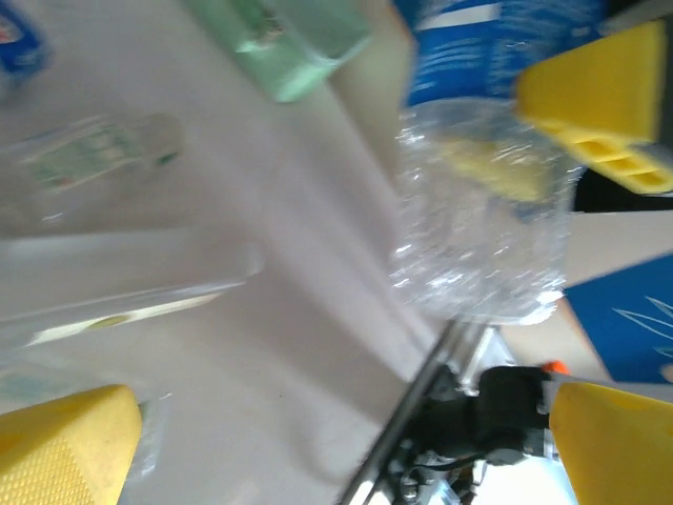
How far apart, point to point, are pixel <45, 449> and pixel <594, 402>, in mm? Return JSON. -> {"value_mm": 98}
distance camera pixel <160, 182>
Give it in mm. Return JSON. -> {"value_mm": 375}
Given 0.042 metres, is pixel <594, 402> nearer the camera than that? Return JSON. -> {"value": false}
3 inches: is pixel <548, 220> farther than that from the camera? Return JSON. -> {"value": true}
